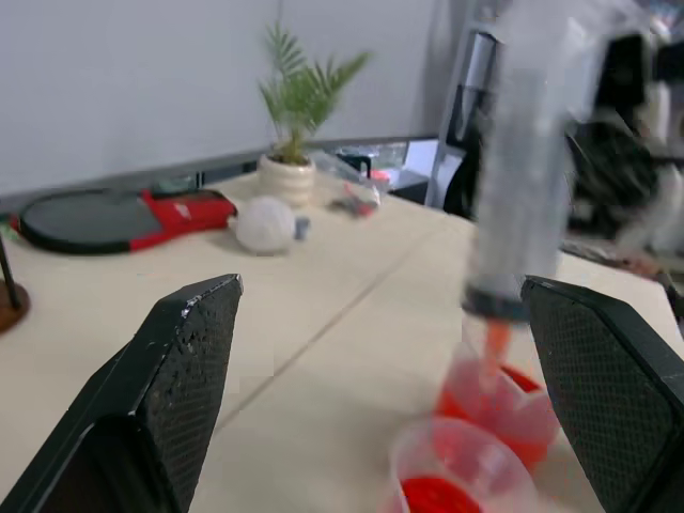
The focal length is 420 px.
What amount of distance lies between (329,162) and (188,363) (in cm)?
78.5

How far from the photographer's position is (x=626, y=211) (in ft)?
0.651

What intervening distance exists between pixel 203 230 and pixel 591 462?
574 millimetres

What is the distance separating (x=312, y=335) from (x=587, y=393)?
1.207 feet

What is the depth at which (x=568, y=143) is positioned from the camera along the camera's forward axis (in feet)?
0.576

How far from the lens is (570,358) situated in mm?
80

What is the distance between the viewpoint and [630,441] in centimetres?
6.4

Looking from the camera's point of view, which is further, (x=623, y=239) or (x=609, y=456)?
(x=623, y=239)

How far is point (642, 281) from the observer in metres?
0.724

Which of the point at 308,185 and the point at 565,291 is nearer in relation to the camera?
the point at 565,291

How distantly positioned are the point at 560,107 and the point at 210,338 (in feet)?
0.511

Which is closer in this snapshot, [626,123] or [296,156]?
[626,123]

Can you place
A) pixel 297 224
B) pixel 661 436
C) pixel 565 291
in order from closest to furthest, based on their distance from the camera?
pixel 661 436 → pixel 565 291 → pixel 297 224

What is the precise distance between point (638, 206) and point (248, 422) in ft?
0.943

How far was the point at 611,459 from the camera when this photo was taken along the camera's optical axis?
0.223 feet

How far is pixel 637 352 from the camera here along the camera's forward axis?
0.211 ft

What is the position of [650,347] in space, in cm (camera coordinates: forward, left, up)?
(6.5, -4.8, -1.4)

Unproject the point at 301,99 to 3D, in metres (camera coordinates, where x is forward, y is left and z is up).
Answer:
(0.649, 0.059, 0.242)

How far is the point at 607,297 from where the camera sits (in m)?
0.077

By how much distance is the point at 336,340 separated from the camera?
42.8 centimetres

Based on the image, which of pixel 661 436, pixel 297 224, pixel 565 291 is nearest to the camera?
pixel 661 436

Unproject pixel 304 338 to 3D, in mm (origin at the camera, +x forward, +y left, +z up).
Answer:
(423, 37, -81)

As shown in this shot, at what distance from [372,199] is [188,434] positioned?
2.424 ft
